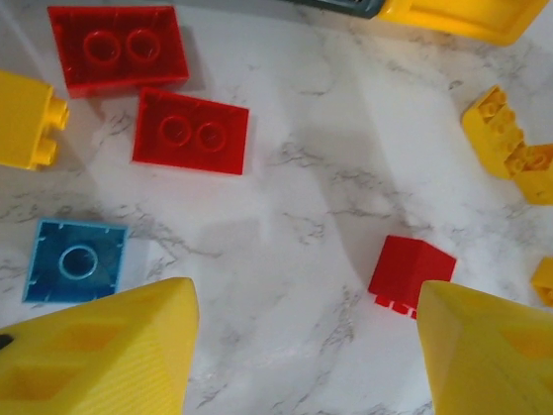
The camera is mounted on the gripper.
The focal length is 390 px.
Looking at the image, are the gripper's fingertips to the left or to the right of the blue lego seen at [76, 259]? Right
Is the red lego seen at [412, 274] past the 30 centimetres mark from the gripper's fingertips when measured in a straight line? No
